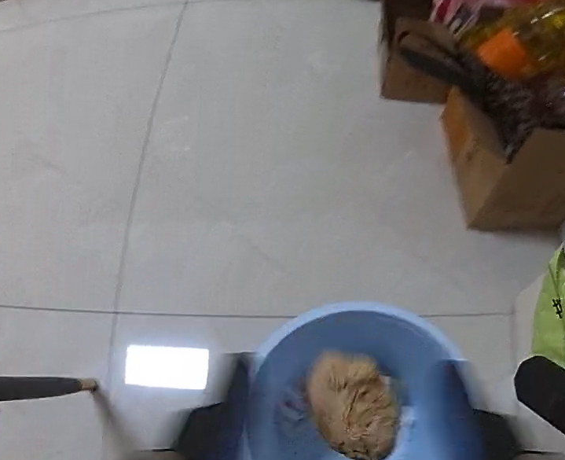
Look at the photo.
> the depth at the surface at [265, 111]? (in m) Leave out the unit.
1.011
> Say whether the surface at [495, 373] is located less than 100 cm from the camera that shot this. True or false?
True
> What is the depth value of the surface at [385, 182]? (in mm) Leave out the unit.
928
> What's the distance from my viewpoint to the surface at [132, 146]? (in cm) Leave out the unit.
99.3
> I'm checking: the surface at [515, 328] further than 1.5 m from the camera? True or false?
False
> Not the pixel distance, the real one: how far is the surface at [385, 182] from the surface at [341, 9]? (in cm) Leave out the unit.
49.9
